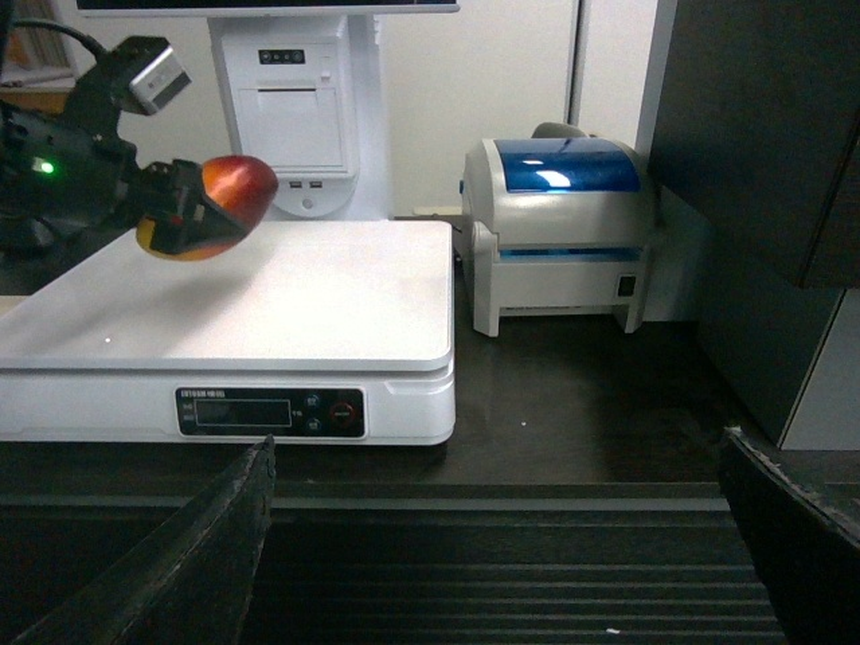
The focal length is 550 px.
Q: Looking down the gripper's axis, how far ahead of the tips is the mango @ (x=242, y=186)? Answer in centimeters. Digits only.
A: 31.4
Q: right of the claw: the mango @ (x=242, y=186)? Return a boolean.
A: False
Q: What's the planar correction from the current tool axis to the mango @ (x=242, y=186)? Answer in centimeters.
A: left: 15.9, down: 3.5
